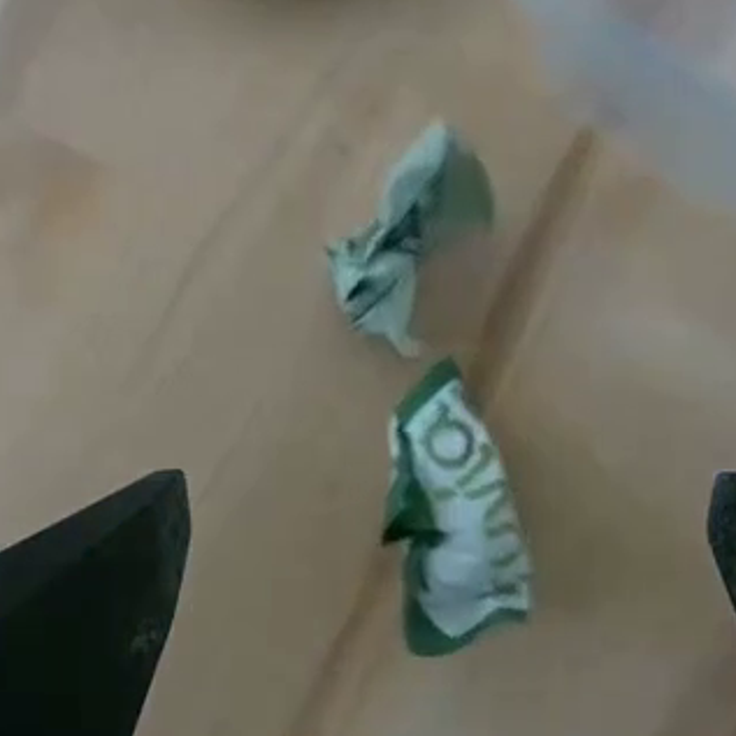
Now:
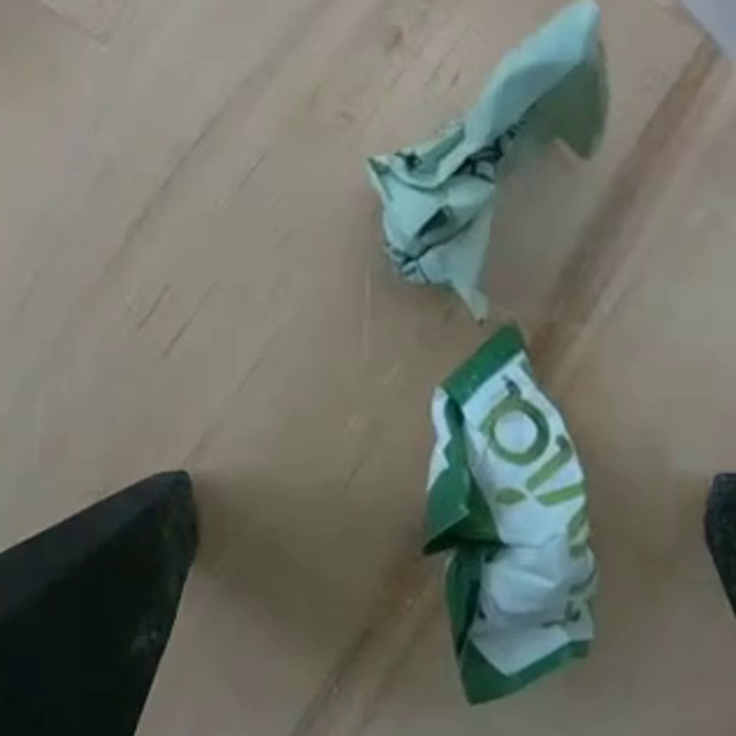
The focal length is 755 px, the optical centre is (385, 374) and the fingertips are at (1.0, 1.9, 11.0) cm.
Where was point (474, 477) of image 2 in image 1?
[418, 481]
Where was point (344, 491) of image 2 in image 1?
[328, 500]
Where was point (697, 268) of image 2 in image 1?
[594, 304]
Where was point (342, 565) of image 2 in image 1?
[329, 560]
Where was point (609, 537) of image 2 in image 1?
[549, 521]
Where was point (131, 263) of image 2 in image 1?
[162, 343]
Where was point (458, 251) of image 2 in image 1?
[389, 308]
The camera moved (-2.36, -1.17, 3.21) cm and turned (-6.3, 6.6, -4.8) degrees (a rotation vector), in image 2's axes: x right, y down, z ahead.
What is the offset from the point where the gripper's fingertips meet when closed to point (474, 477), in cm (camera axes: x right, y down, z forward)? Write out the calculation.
In image 1: (418, 481)
Lens distortion: small
With the camera's turn undone = (418, 481) rotated by (6.3, -6.6, 4.8) degrees = (325, 396)
Parallax in x = 325 - 474 = -149 px
Pixels from centre = 325 - 385 = -60 px
Depth = (focal length · move right - pixels from centre · move ahead) / parallax = (755 · (-2.36) - (-60) · 3.21) / (-149) = (-1781.8 - (-192.6)) / (-149) = -1589.2 / (-149) = 10.7 cm
Right of the camera = (x - centre x) · depth / focal length = (474 - 385) · 10.7 / 755 = 1.3 cm
Down from the camera = (y - centre y) · depth / focal length = (477 - 374) · 10.7 / 755 = 1.5 cm
Offset = (right, down, depth) - fingertips = (1.3, 1.5, 10.7) - (1.0, 1.9, 11.0) = (0.3, -0.4, -0.3) cm
Between the fingers? yes
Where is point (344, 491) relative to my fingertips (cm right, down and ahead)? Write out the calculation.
In image 1: (328, 500)
Lens distortion: small
With the camera's turn undone = (328, 500) rotated by (6.3, -6.6, 4.8) degrees = (234, 408)
Parallax in x = 234 - 344 = -110 px
Pixels from centre = 234 - 385 = -151 px
Depth = (focal length · move right - pixels from centre · move ahead) / parallax = (755 · (-2.36) - (-151) · 3.21) / (-110) = (-1781.8 - (-484.71)) / (-110) = -1297.09 / (-110) = 11.8 cm
Right of the camera = (x - centre x) · depth / focal length = (344 - 385) · 11.8 / 755 = -0.6 cm
Down from the camera = (y - centre y) · depth / focal length = (491 - 374) · 11.8 / 755 = 1.8 cm
Offset = (right, down, depth) - fingertips = (-0.6, 1.8, 11.8) - (1.0, 1.9, 11.0) = (-1.6, -0.1, 0.8) cm
Between the fingers? maybe
